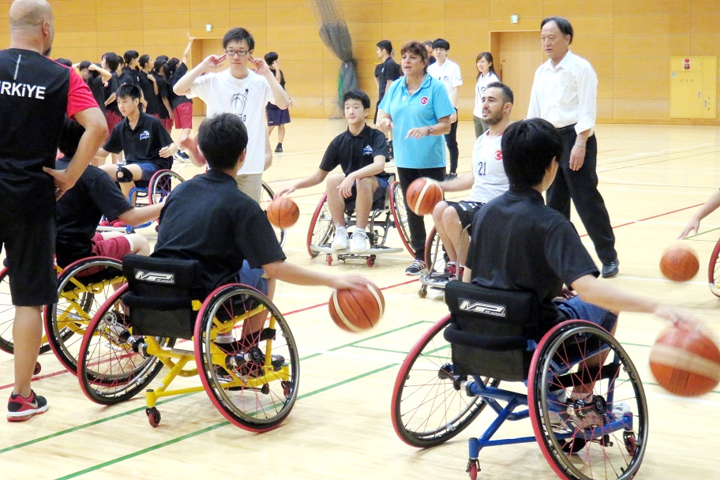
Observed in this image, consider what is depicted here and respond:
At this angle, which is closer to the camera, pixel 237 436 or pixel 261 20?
pixel 237 436

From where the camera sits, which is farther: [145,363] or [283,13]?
[283,13]

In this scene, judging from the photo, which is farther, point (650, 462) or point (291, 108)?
point (291, 108)

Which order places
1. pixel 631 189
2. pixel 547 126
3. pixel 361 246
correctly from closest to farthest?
pixel 547 126 < pixel 361 246 < pixel 631 189

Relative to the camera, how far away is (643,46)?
17.8 meters

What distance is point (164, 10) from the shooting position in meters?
22.4

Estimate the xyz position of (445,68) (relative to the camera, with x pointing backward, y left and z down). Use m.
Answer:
(-11.02, -1.02, -2.04)

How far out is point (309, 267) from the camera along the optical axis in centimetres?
615

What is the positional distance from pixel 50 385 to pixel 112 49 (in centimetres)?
2064

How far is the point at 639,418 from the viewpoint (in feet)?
9.08

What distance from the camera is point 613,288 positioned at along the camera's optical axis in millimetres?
2541

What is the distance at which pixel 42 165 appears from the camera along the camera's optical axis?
333 cm

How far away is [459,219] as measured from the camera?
4.82 meters

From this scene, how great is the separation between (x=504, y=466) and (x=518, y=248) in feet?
2.32

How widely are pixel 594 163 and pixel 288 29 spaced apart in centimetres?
1649

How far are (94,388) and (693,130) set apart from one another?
48.9 ft

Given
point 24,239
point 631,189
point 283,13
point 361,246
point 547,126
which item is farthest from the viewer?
point 283,13

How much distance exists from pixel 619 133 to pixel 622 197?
25.3 feet

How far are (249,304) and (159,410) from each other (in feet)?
1.93

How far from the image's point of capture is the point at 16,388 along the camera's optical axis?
338 cm

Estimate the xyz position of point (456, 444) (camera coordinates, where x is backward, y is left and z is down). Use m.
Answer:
(-3.07, -0.32, 0.68)

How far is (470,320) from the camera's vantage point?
2729 millimetres

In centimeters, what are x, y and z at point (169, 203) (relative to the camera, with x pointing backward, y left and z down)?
(-338, 69, -13)
